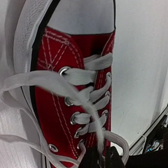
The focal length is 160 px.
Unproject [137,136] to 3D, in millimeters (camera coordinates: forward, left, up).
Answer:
(413, -145, -149)

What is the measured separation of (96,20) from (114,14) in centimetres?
2.7

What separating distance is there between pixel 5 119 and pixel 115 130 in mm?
211

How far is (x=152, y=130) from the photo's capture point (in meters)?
0.49

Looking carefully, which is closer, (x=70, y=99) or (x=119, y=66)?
(x=70, y=99)

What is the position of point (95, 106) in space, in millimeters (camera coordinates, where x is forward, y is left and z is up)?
(121, -8, -17)

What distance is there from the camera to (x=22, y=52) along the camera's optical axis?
8.9cm

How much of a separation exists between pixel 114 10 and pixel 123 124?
238mm

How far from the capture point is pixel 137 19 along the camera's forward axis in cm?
22.2

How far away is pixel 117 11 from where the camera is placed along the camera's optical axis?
0.18m

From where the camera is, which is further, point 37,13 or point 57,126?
point 57,126

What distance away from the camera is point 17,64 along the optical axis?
0.316ft

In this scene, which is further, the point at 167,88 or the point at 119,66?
the point at 167,88

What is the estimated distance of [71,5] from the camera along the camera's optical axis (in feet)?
0.27

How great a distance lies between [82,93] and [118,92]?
0.15 meters

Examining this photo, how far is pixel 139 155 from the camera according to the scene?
114 mm

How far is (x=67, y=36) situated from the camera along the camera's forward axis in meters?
0.09

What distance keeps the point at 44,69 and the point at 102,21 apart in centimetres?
5.1

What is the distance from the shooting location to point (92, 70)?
0.11 metres

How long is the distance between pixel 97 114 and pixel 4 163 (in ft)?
0.33

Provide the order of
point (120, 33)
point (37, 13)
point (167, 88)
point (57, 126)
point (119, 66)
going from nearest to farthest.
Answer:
point (37, 13) < point (57, 126) < point (120, 33) < point (119, 66) < point (167, 88)

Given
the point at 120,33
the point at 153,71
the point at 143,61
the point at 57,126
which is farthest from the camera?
the point at 153,71

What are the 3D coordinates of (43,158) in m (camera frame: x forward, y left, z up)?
(0.157, 0.044, -0.080)
